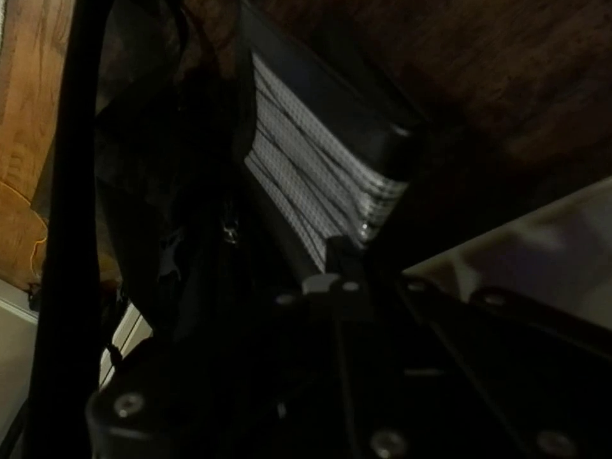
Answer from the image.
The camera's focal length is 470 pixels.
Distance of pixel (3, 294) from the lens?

2.60 meters

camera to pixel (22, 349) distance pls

2.55 meters

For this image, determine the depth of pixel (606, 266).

0.33 meters

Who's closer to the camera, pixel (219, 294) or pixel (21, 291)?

pixel (219, 294)

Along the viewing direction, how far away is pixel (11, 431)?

1.89 meters

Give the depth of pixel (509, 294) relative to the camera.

0.13 meters

